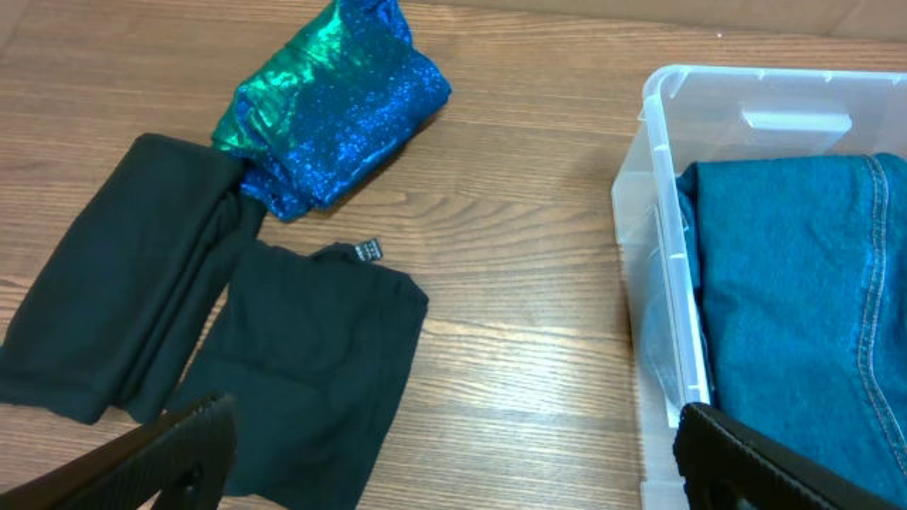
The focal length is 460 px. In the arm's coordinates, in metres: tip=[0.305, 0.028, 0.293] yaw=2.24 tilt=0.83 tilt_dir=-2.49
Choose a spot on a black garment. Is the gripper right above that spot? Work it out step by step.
Black garment: pixel (108, 320)
Going straight down, the gripper lands at: (444, 432)
Gap right in the image: about -0.260 m
Gap up in the image: about 0.076 m
Image right, in the arm's axes = (cos(yaw), sin(yaw)) = (cos(2.24), sin(2.24)) = (-0.620, 0.784)
Image up, in the arm's axes = (-sin(yaw), cos(yaw)) = (-0.784, -0.620)
Move = gap right * image right + gap up * image up = -0.260 * (-0.620, 0.784) + 0.076 * (-0.784, -0.620) = (0.102, -0.251) m
New position = tip + move = (0.305, 0.028) + (0.102, -0.251) = (0.407, -0.223) m
Distance to move = sqrt(0.102^2 + (-0.251)^2) = 0.271 m
Lined up (within 0.02 m)? 0.271 >= 0.02, so no
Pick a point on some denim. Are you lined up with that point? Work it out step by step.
Denim: pixel (798, 220)
Going straight down, the gripper lands at: (444, 432)
Gap right in the image: about 0.277 m
Gap up in the image: about 0.158 m
Image right, in the arm's axes = (cos(yaw), sin(yaw)) = (cos(2.24), sin(2.24)) = (-0.620, 0.784)
Image up, in the arm's axes = (-sin(yaw), cos(yaw)) = (-0.784, -0.620)
Move = gap right * image right + gap up * image up = 0.277 * (-0.620, 0.784) + 0.158 * (-0.784, -0.620) = (-0.296, 0.119) m
New position = tip + move = (0.305, 0.028) + (-0.296, 0.119) = (0.009, 0.147) m
Distance to move = sqrt((-0.296)^2 + 0.119^2) = 0.319 m
Lined up (within 0.02 m)? 0.319 >= 0.02, so no
